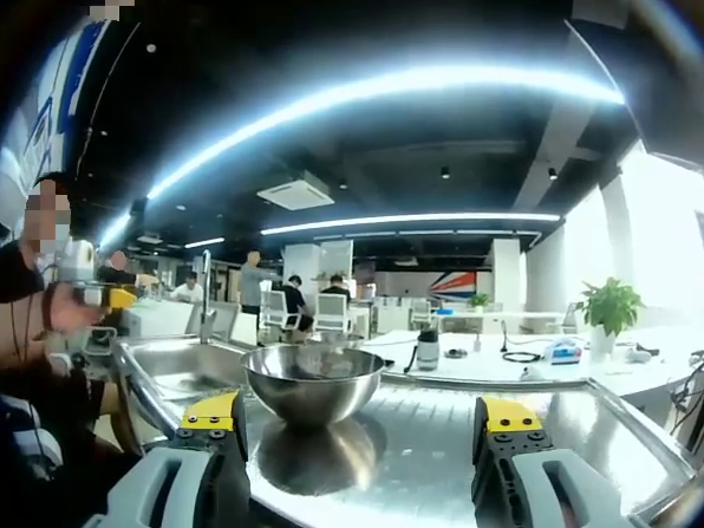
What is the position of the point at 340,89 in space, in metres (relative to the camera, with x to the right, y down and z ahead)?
(-0.106, -1.469, 1.730)

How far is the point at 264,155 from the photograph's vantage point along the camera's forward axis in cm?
282.9

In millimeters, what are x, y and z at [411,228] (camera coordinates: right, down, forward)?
(1206, -727, 4963)

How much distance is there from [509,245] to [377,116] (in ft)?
15.117

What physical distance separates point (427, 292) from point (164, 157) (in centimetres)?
548.0

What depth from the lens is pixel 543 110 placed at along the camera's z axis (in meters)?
1.651

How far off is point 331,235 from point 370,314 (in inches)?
71.97

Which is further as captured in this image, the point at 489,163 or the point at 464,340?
the point at 489,163

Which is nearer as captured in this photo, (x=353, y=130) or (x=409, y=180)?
(x=353, y=130)

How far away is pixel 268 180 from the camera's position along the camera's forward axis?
3.416 meters

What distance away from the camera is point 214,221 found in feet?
15.066

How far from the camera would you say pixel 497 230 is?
187.21 inches

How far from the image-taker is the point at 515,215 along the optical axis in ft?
12.677

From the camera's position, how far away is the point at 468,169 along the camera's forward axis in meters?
3.003

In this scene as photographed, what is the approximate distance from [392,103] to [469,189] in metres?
2.082

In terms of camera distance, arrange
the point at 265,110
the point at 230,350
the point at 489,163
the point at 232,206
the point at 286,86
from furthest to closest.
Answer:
the point at 232,206, the point at 489,163, the point at 265,110, the point at 286,86, the point at 230,350

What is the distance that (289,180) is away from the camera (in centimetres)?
337.7

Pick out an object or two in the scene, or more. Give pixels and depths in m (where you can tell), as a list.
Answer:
- steel drainboard [445,460]: 0.200 m
- steel bowl [311,382]: 0.236 m
- person [26,331]
